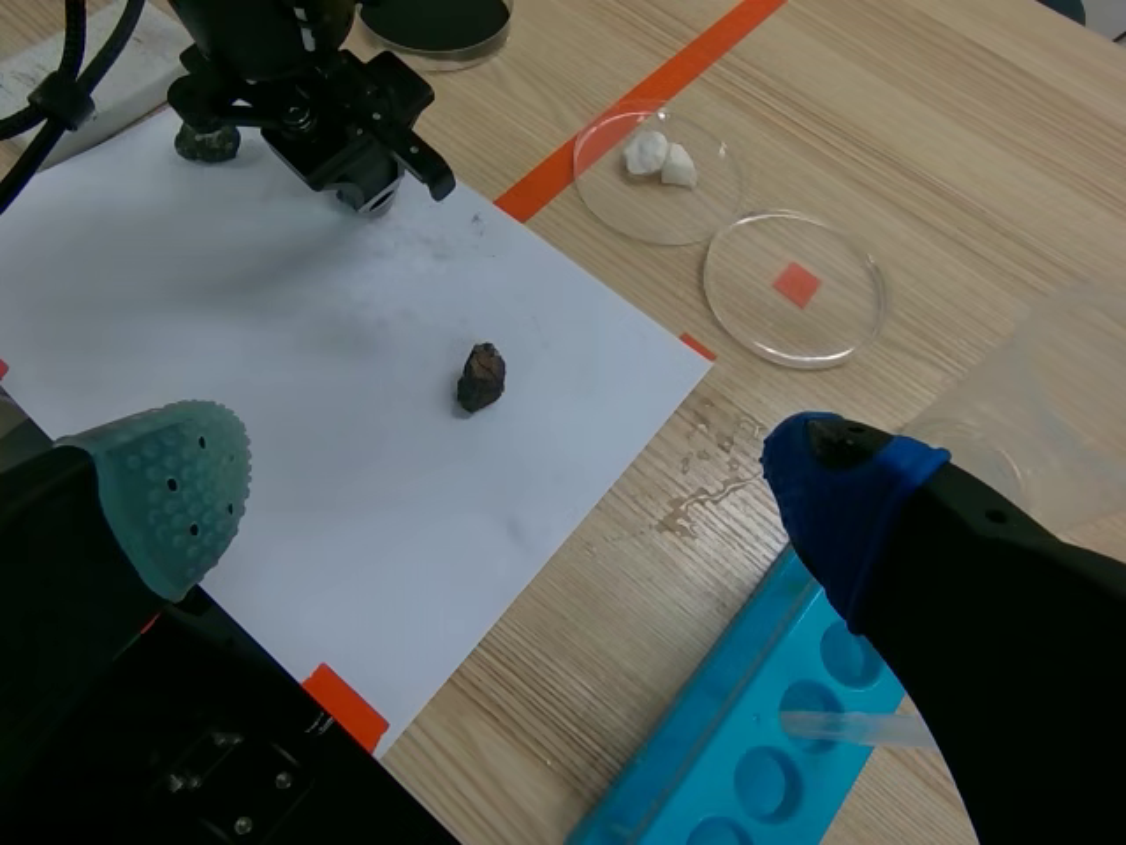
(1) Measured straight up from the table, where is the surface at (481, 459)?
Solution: about 0.0cm
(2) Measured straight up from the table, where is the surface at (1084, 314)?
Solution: about 8.7cm
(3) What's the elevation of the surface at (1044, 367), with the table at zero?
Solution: about 6.8cm
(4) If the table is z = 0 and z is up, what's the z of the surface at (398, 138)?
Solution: about 7.8cm
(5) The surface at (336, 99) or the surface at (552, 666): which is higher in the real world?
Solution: the surface at (336, 99)
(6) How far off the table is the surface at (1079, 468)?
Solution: about 7.5cm
